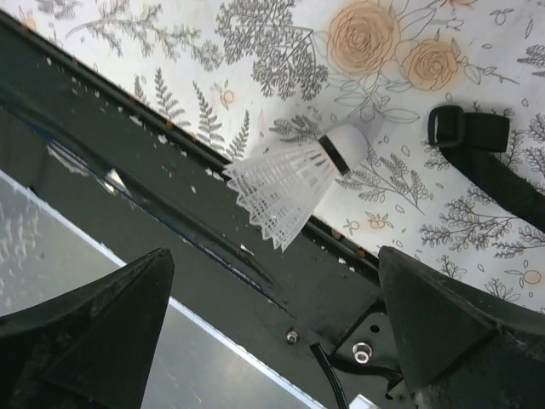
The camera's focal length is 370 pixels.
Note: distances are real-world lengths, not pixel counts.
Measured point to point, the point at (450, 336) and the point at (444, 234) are 15.5 centimeters apart.
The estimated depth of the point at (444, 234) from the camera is 22.7 centimeters.
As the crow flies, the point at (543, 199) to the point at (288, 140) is 15.1 centimeters.
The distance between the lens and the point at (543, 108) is 19.0 centimeters.
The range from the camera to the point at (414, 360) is 10.9 centimeters.
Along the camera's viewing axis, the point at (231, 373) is 32.1 centimeters out.
